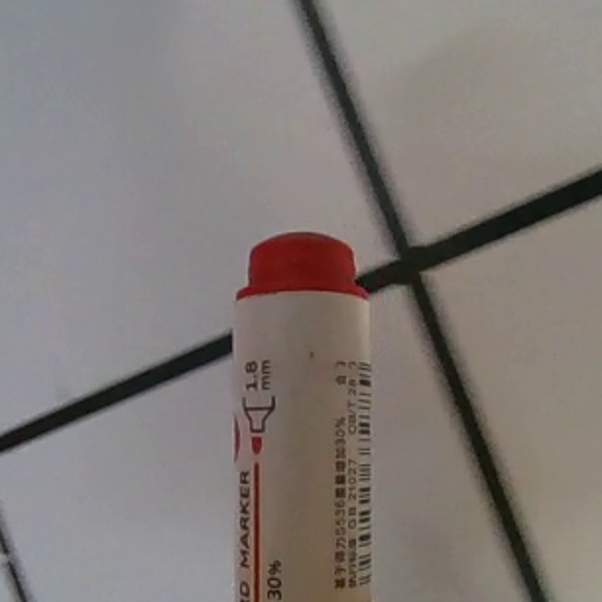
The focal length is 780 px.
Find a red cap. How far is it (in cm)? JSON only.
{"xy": [298, 258], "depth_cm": 8.6}
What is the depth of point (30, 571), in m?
0.157
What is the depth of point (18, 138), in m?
0.146
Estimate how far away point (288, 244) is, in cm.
8.7
